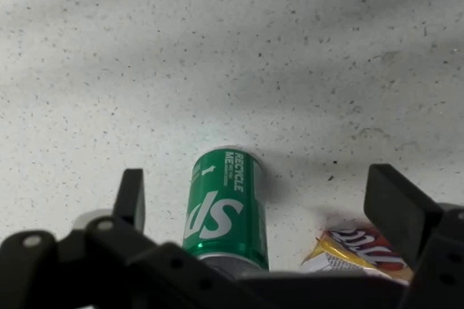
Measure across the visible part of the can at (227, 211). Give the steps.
Actual span ~ 5.4 cm
Edges: (186, 214), (264, 210)
Span in pixels = sqrt((264 - 186)**2 + (214 - 210)**2) = 78 px
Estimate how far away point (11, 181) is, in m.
0.382
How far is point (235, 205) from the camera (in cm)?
27.5
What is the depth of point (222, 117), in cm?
31.0
